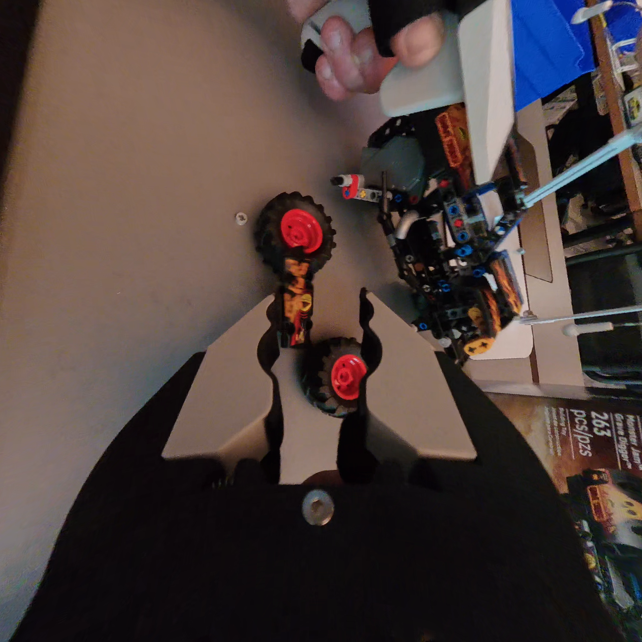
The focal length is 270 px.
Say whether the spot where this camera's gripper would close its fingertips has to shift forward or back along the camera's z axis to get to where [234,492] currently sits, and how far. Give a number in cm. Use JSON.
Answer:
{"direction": "back", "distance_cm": 10.1}

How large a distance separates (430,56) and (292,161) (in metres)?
0.114

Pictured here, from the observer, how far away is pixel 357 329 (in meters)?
0.222

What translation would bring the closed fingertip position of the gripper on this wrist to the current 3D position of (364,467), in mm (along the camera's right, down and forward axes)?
(31, 123, 46)

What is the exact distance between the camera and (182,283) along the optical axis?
0.160 meters

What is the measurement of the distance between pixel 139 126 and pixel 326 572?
0.730 ft

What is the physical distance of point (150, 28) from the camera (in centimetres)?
17.0

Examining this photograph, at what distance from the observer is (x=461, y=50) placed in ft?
0.375

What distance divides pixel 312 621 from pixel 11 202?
7.75 inches

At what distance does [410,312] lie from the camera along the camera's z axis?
257 mm

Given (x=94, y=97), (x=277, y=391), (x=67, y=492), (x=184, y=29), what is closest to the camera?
(x=277, y=391)

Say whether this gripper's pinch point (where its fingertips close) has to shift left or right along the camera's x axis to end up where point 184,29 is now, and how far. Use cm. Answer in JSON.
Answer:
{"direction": "left", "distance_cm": 9.2}

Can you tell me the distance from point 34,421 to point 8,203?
0.335 feet

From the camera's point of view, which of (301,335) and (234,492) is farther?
(301,335)

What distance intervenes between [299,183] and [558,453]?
26.0cm

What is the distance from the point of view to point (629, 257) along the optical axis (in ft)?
3.323

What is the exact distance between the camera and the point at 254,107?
0.201 m

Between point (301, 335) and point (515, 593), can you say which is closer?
point (515, 593)

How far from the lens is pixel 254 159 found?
0.641 ft

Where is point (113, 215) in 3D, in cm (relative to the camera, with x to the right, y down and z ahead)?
(-11.3, -5.8, 14.7)

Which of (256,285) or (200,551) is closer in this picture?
(200,551)

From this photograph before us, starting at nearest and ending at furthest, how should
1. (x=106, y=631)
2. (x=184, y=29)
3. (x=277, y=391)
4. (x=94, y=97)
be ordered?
1. (x=106, y=631)
2. (x=277, y=391)
3. (x=94, y=97)
4. (x=184, y=29)

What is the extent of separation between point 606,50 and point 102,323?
227.3cm

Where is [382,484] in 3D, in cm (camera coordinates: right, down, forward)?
(1.3, 3.4, 5.6)

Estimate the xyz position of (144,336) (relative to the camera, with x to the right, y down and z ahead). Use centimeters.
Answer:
(-9.6, 0.8, 14.7)

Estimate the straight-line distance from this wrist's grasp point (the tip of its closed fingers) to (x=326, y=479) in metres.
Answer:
0.130

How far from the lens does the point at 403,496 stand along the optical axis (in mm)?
51
